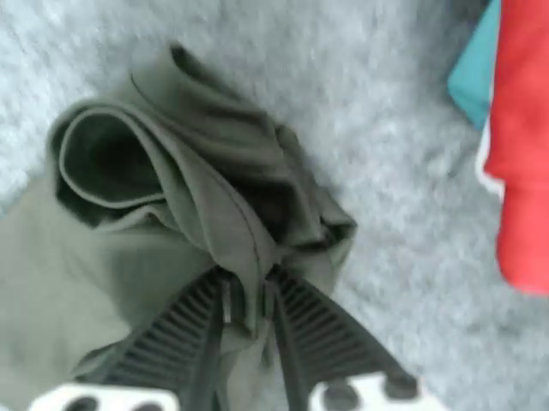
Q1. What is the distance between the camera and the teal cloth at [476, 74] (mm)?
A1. About 141 millimetres

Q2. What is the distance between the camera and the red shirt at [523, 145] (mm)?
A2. About 91 millimetres

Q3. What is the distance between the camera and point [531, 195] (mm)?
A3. About 93 millimetres

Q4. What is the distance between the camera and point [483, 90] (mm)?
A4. About 140 millimetres

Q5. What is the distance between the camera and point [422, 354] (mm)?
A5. About 184 millimetres

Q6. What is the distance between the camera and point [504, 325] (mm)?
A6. About 180 millimetres

